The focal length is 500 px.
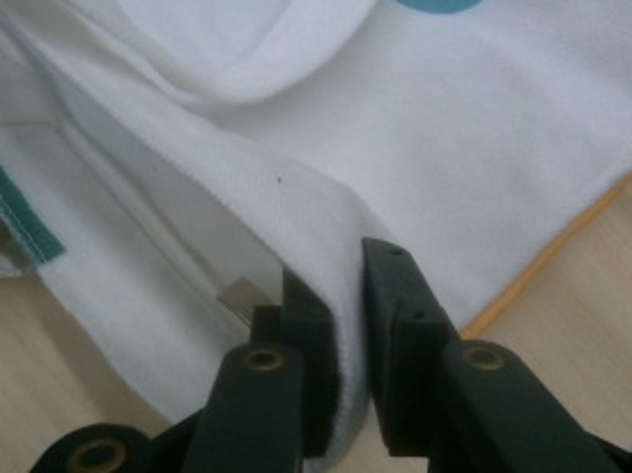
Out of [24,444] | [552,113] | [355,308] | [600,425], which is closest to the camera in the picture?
[355,308]

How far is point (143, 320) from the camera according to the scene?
0.395 feet

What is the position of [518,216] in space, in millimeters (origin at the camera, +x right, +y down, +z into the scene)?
(61, -6, 154)

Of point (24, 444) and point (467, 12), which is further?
point (467, 12)

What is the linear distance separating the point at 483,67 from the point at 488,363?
130 mm

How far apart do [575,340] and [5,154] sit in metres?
0.170

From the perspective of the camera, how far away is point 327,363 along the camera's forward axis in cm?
8.0

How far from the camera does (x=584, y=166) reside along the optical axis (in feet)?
0.537

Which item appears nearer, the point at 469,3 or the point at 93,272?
the point at 93,272

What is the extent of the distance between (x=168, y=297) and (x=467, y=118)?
0.110 m

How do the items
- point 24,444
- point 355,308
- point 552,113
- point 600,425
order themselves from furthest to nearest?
point 552,113 > point 600,425 > point 24,444 > point 355,308

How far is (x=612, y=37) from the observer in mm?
177

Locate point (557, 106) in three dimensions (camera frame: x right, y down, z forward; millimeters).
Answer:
(79, -43, 168)

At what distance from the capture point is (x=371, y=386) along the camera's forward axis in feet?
0.274

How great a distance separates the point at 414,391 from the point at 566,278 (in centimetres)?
10.1

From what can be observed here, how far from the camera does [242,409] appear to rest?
60 millimetres

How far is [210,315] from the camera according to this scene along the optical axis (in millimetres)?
125

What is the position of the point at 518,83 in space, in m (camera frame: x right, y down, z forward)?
(0.067, -0.051, 0.169)

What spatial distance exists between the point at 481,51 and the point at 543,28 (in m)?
0.025

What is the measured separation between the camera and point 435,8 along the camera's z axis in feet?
0.574

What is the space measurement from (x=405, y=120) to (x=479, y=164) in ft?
0.089

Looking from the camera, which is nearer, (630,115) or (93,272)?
(93,272)

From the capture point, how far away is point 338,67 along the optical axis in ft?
0.545
